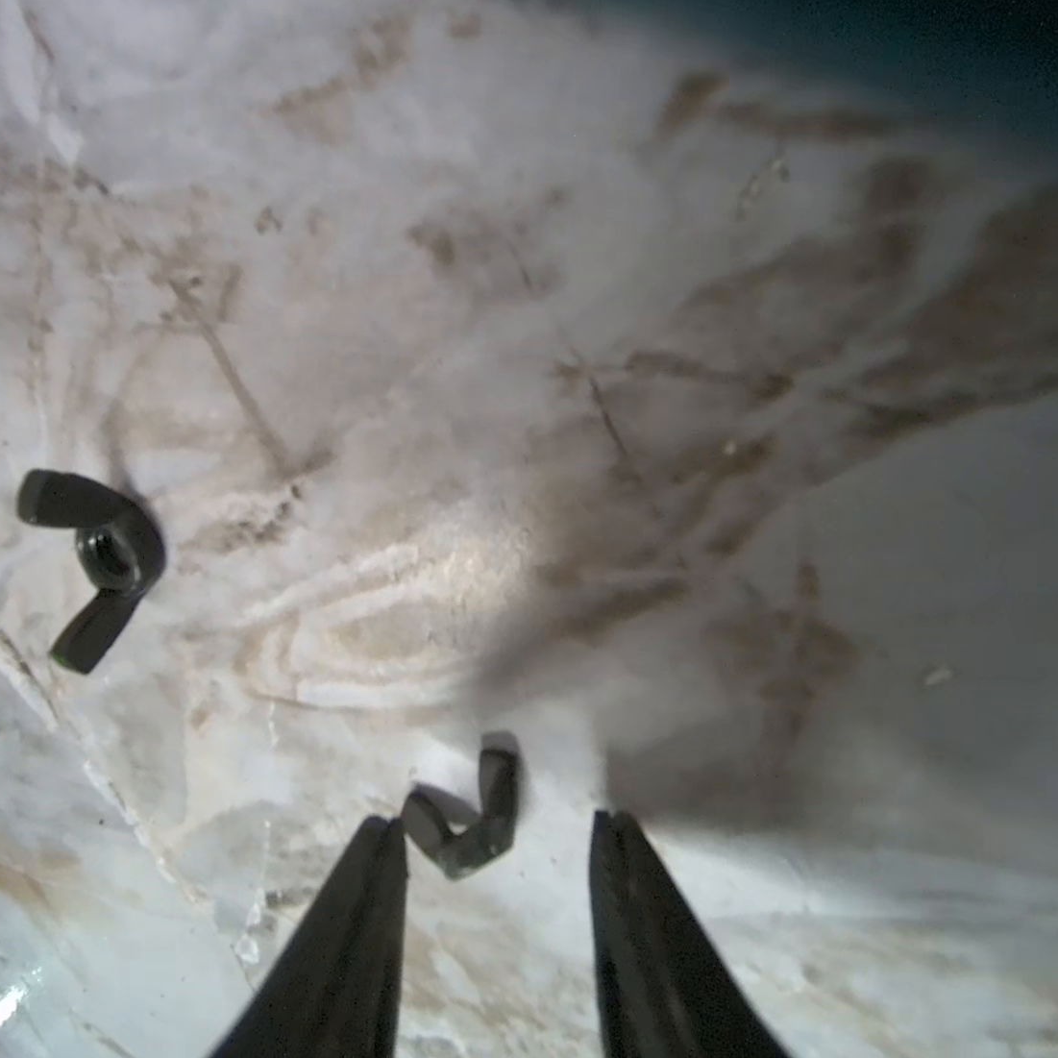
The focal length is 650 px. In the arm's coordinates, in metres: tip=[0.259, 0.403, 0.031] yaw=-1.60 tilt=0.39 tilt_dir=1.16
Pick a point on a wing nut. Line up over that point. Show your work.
Wing nut: pixel (470, 829)
Spot straight below the gripper: (521, 807)
Offset right in the picture ≈ -0.009 m
Offset up in the picture ≈ -0.006 m
Picture right, in the arm's axes = (cos(yaw), sin(yaw)) = (cos(-1.60), sin(-1.60)) = (-0.029, -1.000)
Picture up, in the arm's axes = (-sin(yaw), cos(yaw)) = (1.000, -0.029)
Move = offset right × picture right + offset up × picture up = -0.009 × (-0.029, -1.000) + (-0.006) × (1.000, -0.029) = (-0.006, 0.009) m
New position = tip + move = (0.259, 0.403) + (-0.006, 0.009) = (0.253, 0.412) m
Length of the move = √((-0.006)² + 0.009²) = 0.011 m
Lined up already (within 0.02 m)? 0.011 < 0.02, so yes
